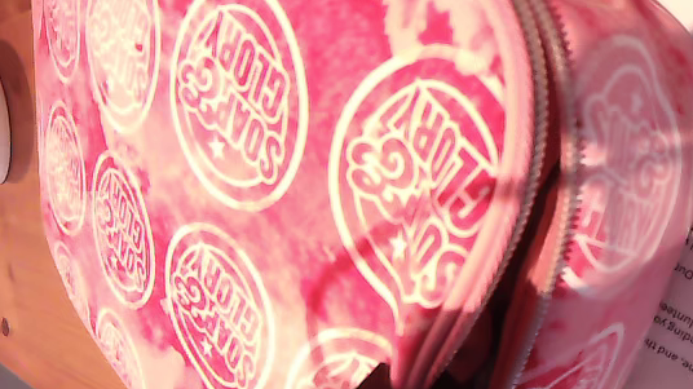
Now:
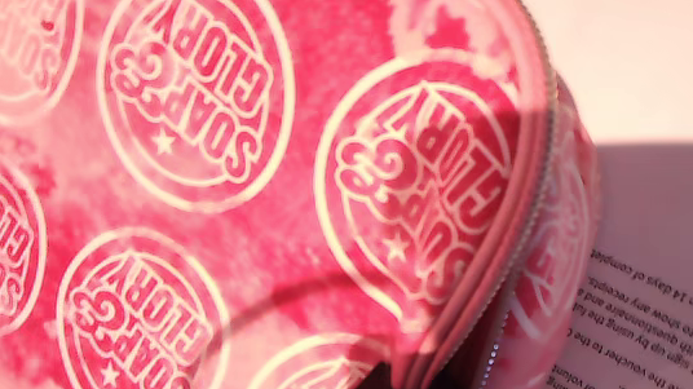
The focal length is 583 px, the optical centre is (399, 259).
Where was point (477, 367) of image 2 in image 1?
moved
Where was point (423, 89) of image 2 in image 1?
moved
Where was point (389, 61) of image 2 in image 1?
moved
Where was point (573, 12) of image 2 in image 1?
out of view
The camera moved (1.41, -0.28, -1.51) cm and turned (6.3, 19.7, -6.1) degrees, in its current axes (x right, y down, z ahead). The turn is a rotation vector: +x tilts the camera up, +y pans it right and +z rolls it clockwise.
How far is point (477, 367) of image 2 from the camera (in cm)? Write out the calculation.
In image 1: it moved, so can't triangulate
Depth by eye ≈ 11.5 cm
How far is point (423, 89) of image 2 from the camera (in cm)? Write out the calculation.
In image 1: it moved, so can't triangulate
Depth by eye ≈ 12.3 cm
